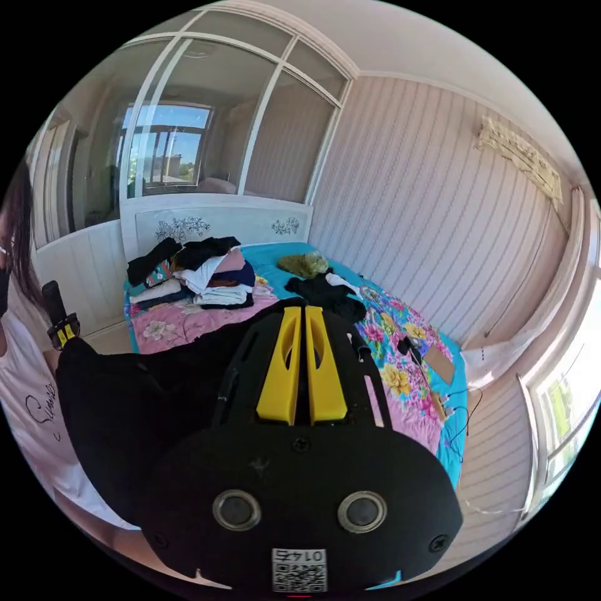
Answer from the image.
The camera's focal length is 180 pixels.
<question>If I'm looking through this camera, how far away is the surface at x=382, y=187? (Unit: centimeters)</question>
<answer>Its depth is about 143.3 cm.</answer>
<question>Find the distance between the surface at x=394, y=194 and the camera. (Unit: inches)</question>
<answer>54.6 in from the camera.</answer>
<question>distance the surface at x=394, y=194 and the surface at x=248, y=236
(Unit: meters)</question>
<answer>Approximately 1.511 m.</answer>
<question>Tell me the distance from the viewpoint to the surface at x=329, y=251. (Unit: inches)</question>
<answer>Estimated at 85.3 in.</answer>
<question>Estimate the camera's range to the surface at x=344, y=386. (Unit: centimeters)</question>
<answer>Approximately 6.7 cm.</answer>
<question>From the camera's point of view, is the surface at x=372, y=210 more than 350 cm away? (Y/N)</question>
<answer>N</answer>
